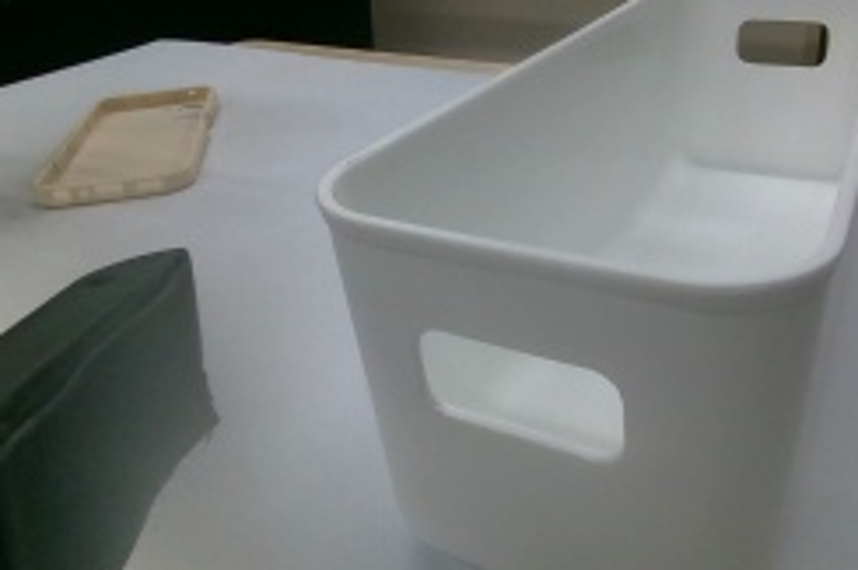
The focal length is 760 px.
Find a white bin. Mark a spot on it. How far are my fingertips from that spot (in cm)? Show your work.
Where the fingertips would meet: at (559, 266), depth ≈ 11.2 cm
White bin: at (590, 229), depth ≈ 29.3 cm
Forward = object depth - fingertip depth = 29.3 - 11.2 = 18.1 cm
Right of the fingertips ≈ 2.6 cm
Down from the fingertips ≈ -0.4 cm
Total distance = √(forward² + right² + down²) = √(18.1² + 2.6² + (-0.4)²) = 18.3 cm
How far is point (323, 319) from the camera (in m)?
0.290
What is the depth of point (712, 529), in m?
0.139
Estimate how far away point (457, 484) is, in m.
0.167
